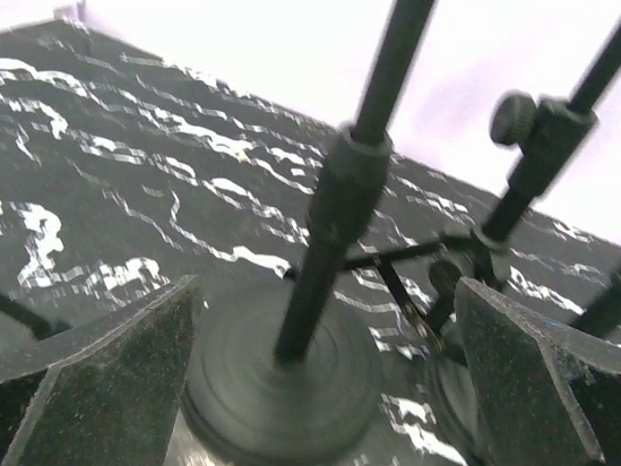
Q: How far are the fingers' ends from the round-base stand @ <276, 419>? (in cm) Leave out the unit.
A: 9.3
